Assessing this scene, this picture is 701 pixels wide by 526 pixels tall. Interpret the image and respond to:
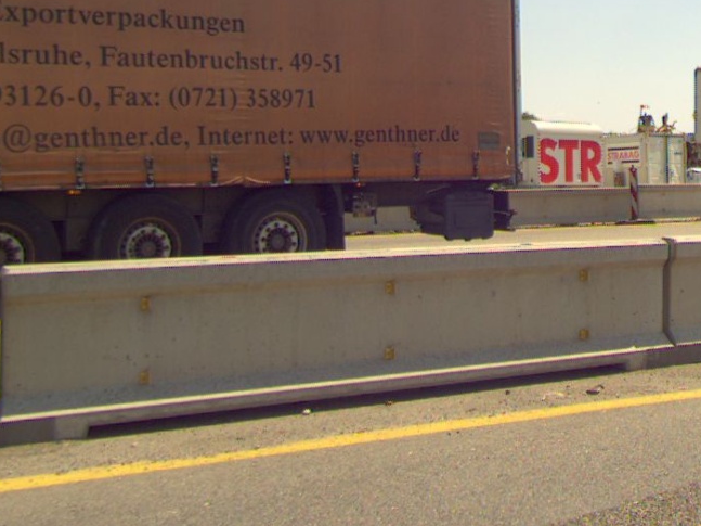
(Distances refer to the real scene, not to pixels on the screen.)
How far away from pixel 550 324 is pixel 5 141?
5.54 m

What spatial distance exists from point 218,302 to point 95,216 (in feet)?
16.1

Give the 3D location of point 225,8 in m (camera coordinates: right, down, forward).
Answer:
(-1.21, -2.42, 10.70)

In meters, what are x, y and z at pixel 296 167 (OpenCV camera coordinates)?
(-0.53, -0.95, 11.14)

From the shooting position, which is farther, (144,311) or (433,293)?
(433,293)

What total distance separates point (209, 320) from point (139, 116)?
5.06m

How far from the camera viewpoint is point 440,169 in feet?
39.1

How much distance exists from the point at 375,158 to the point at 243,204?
1.52 meters

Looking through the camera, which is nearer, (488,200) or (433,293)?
(433,293)

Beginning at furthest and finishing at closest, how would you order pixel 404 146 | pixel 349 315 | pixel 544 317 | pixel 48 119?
pixel 404 146 > pixel 48 119 > pixel 544 317 > pixel 349 315

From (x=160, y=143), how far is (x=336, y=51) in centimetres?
205

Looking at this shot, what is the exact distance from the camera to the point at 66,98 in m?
10.1

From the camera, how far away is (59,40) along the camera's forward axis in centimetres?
1005

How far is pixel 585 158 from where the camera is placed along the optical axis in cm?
4178

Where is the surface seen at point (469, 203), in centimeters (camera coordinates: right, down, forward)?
(142, -68, 1267)

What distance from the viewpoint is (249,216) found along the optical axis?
1108 cm

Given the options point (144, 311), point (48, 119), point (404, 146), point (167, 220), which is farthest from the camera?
point (404, 146)

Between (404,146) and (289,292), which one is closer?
(289,292)

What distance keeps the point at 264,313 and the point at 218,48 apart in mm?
5343

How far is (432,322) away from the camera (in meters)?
6.30

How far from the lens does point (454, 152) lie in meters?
12.0

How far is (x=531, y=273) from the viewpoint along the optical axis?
258 inches

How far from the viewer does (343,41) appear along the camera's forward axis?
11261 mm
